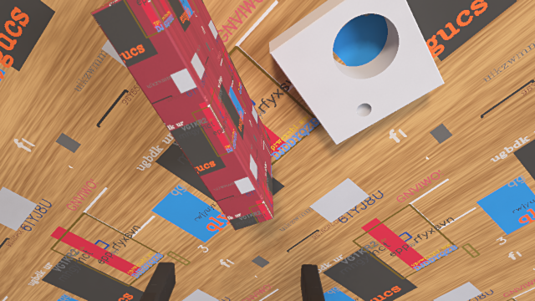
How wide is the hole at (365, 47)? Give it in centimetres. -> 3.3 cm.
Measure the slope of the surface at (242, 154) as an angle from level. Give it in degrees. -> 89°.
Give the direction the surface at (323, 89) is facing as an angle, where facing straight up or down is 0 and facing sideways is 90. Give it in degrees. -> 0°.
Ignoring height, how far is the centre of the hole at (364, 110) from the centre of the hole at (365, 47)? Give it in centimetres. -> 3.4 cm.
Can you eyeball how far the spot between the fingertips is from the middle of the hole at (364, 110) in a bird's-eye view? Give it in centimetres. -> 6.9 cm.
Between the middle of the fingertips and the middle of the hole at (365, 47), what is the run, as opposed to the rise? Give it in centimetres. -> 8.3 cm.
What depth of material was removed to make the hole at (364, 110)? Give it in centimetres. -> 0.4 cm.
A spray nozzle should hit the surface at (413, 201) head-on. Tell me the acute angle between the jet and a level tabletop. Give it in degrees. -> 90°.
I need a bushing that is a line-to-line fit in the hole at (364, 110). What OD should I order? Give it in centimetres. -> 0.8 cm.
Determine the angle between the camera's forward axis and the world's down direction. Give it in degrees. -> 33°.
